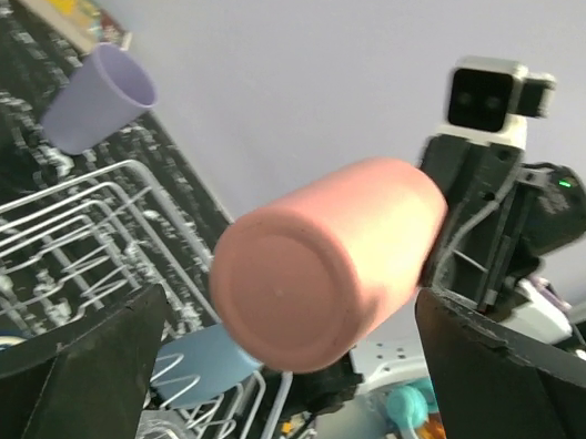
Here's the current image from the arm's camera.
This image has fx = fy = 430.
1. where's the pink cup relative to the fingertips? xyz in m, axes x right, y down, z forward
[0.008, -0.009, -0.002]
